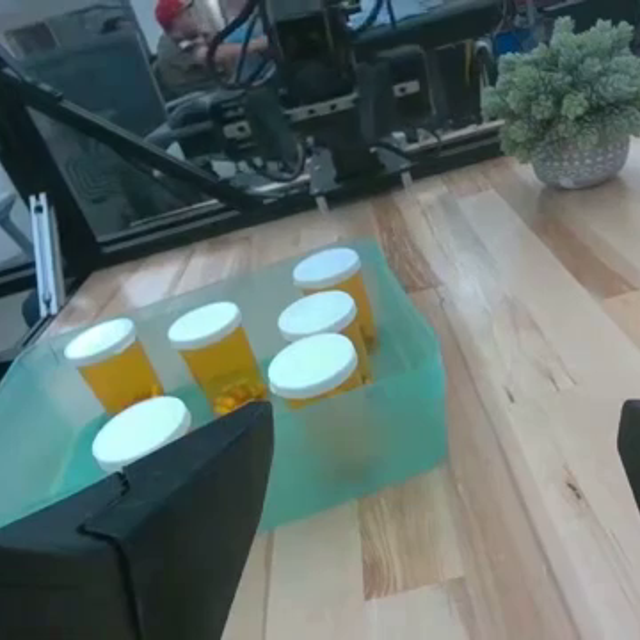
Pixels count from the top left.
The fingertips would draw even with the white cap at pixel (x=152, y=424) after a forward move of 5.4 inches.
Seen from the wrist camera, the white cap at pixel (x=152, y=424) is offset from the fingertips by 4.8 inches left.
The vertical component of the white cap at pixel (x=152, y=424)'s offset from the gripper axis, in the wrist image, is 3.2 inches down.
